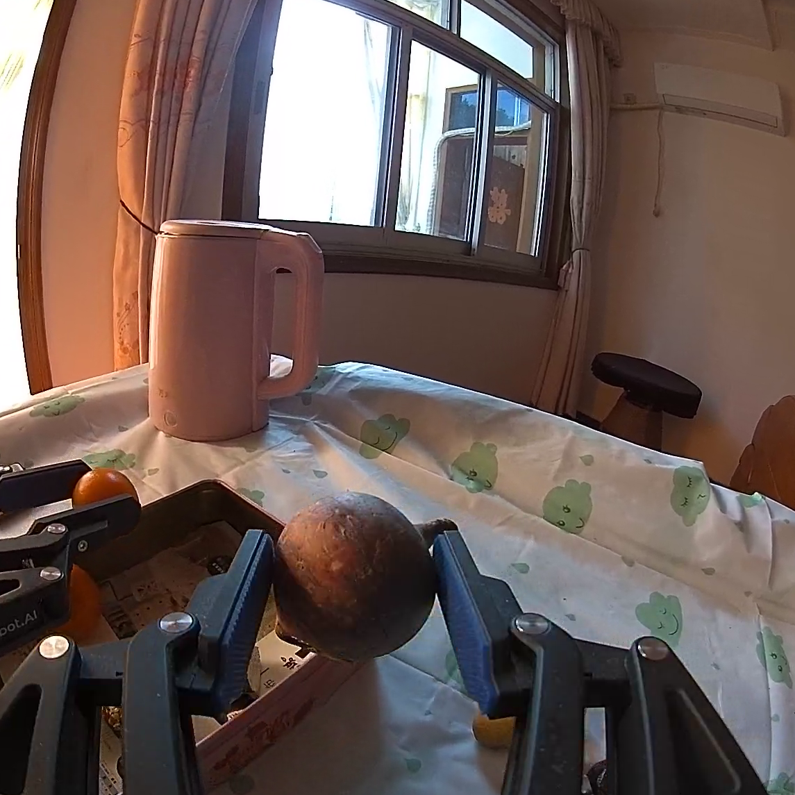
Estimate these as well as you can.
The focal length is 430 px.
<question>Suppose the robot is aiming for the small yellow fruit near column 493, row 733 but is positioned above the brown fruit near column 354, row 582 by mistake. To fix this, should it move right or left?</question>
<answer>right</answer>
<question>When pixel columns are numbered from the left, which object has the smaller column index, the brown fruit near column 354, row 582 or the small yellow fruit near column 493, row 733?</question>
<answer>the brown fruit</answer>
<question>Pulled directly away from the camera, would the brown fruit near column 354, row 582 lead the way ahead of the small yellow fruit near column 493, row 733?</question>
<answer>no</answer>
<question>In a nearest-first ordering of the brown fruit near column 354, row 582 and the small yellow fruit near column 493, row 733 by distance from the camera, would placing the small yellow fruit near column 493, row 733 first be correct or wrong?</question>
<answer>wrong</answer>
